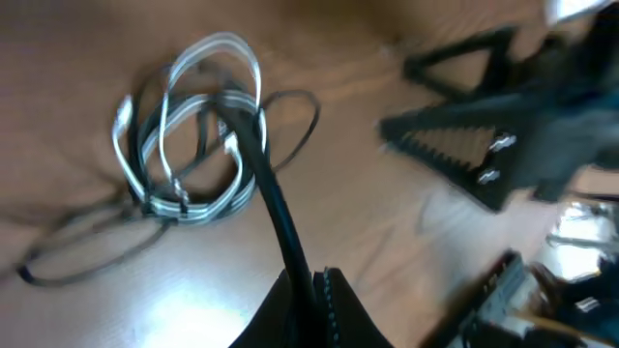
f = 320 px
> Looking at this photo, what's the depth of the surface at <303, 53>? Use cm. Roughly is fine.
36 centimetres.
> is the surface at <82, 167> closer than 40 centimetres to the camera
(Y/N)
Y.
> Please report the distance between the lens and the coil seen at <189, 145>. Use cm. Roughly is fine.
29 centimetres.
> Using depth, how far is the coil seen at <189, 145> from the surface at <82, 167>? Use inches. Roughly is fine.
3 inches.
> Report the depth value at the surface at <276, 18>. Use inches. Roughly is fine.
13 inches.
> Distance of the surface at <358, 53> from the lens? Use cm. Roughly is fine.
40 centimetres.
